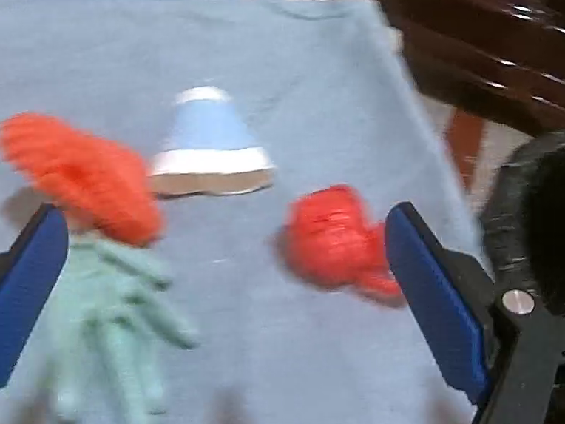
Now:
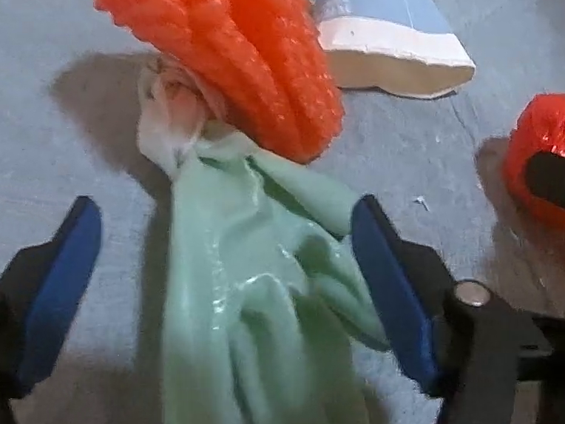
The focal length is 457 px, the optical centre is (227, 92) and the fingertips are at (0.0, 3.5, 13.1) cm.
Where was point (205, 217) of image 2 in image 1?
[65, 273]
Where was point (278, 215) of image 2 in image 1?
[111, 273]
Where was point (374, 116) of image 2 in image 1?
[196, 211]
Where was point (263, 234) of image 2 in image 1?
[101, 282]
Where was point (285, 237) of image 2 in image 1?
[116, 285]
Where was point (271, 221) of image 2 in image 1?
[106, 276]
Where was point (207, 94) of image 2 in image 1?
[76, 212]
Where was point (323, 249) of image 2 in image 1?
[140, 291]
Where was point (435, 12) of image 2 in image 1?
[245, 134]
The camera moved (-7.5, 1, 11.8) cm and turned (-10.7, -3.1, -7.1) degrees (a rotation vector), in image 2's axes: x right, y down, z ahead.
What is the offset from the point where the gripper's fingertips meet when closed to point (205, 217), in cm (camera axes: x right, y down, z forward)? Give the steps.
In image 1: (65, 273)
Lens distortion: too large to triangulate
Depth by eye ≈ 11.3 cm
Right of the camera = (x - centre x) * depth / focal length = (205 - 227) * 11.3 / 457 = -0.5 cm
Down from the camera = (y - centre y) * depth / focal length = (217 - 92) * 11.3 / 457 = 3.1 cm
Offset = (right, down, depth) - fingertips = (-0.5, 3.1, 11.3) - (0.0, 3.5, 13.1) = (-0.5, -0.4, -1.8) cm
Would closing now pinch that exact spot? yes
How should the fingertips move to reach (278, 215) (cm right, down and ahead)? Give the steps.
In image 1: (111, 273)
Lens distortion: too large to triangulate
Depth by eye ≈ 12.9 cm
Right of the camera = (x - centre x) * depth / focal length = (278 - 227) * 12.9 / 457 = 1.4 cm
Down from the camera = (y - centre y) * depth / focal length = (215 - 92) * 12.9 / 457 = 3.5 cm
Offset = (right, down, depth) - fingertips = (1.4, 3.5, 12.9) - (0.0, 3.5, 13.1) = (1.4, 0.0, -0.2) cm
Would closing now pinch that exact spot? yes
